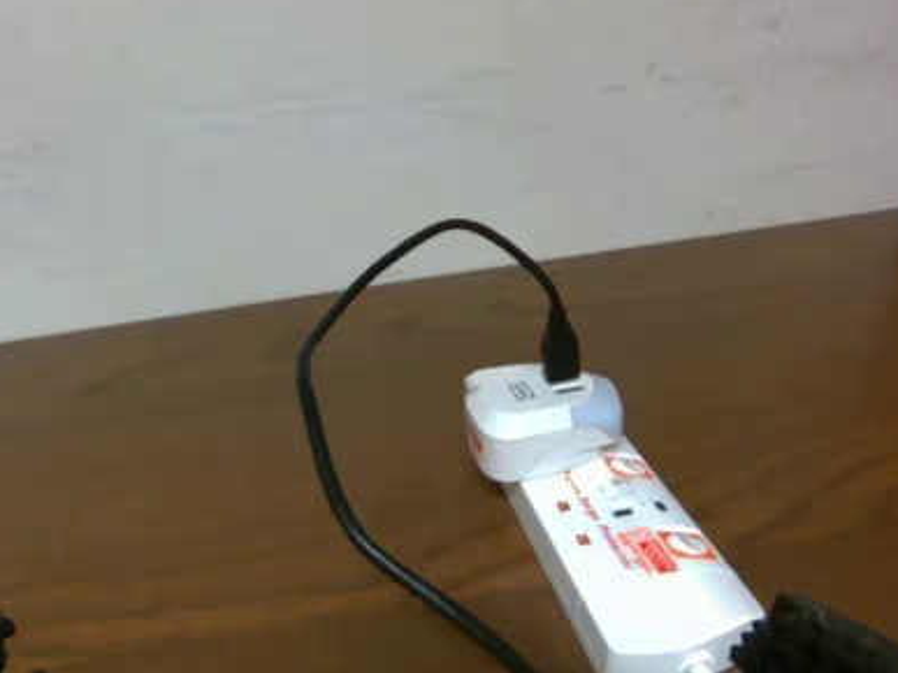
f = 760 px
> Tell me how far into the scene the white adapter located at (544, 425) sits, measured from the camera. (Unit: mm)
Estimated at 338 millimetres.
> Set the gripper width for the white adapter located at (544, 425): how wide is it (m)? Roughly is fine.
Looks like 0.07 metres.
